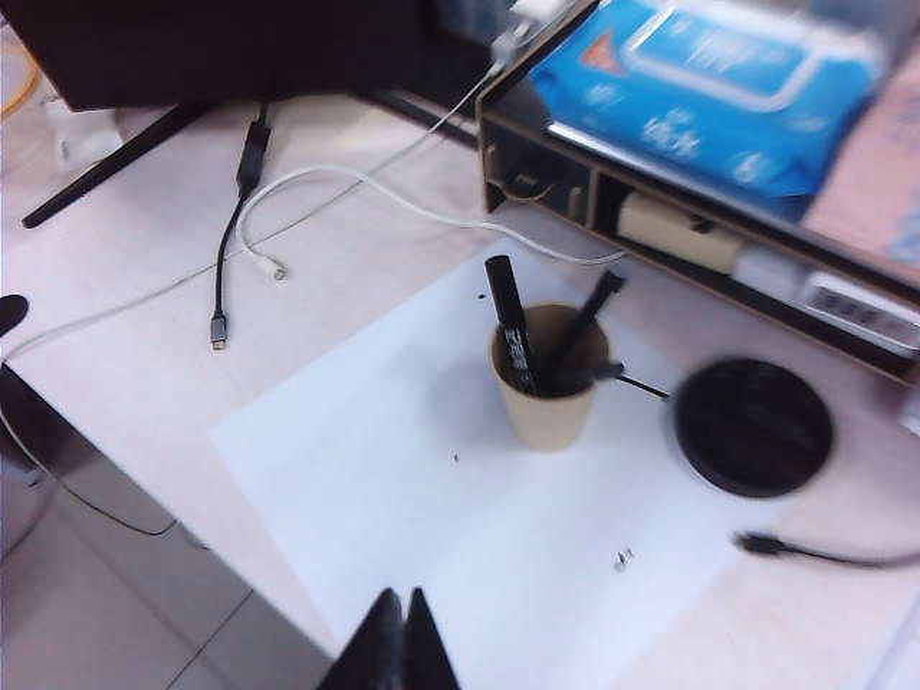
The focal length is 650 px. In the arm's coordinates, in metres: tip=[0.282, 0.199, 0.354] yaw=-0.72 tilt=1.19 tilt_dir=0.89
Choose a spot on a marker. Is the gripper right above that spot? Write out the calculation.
Marker: at (511, 344)
Where the gripper would land: below the picture
Error right in the picture ≈ 0.012 m
Error up in the picture ≈ 0.217 m
Picture right, in the arm's axes = (cos(yaw), sin(yaw)) = (cos(-0.72), sin(-0.72)) = (0.752, -0.659)
Picture up, in the arm's axes = (-sin(yaw), cos(yaw)) = (0.659, 0.752)
Move = error right · picture right + error up · picture up = 0.012 · (0.752, -0.659) + 0.217 · (0.659, 0.752) = (0.152, 0.155) m
New position = tip + move = (0.282, 0.199) + (0.152, 0.155) = (0.434, 0.354) m
Distance to move = √(0.152² + 0.155²) = 0.217 m
Lined up (within 0.02 m)? 0.217 ≥ 0.02, so no
